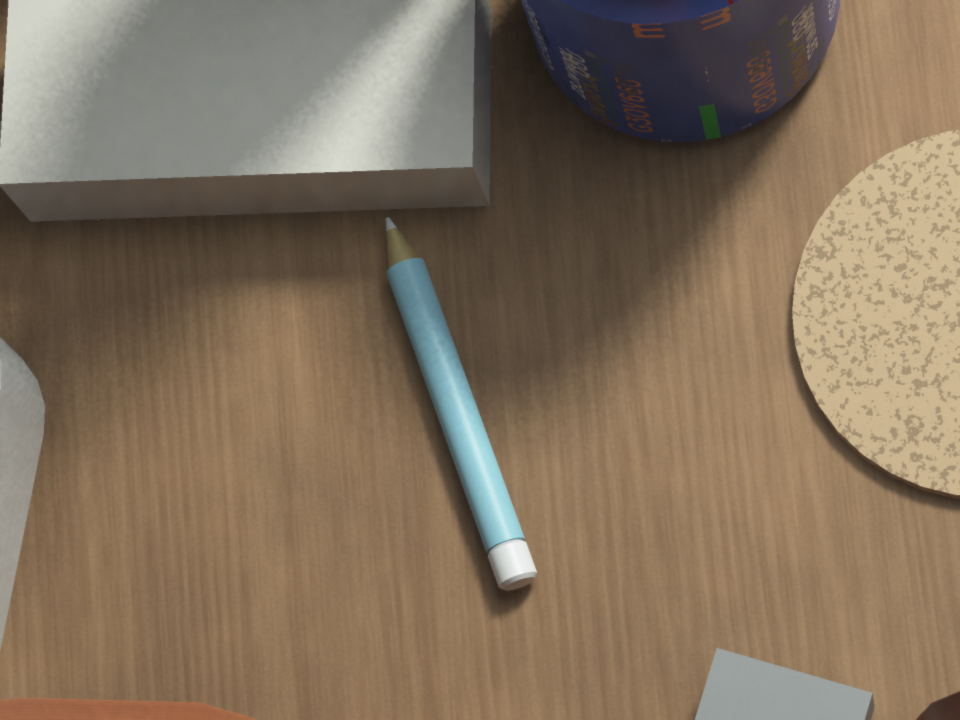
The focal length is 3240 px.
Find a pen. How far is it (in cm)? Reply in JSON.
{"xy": [458, 415], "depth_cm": 79.8}
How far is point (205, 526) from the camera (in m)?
0.810
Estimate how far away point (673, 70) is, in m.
0.766
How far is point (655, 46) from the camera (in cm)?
75.2
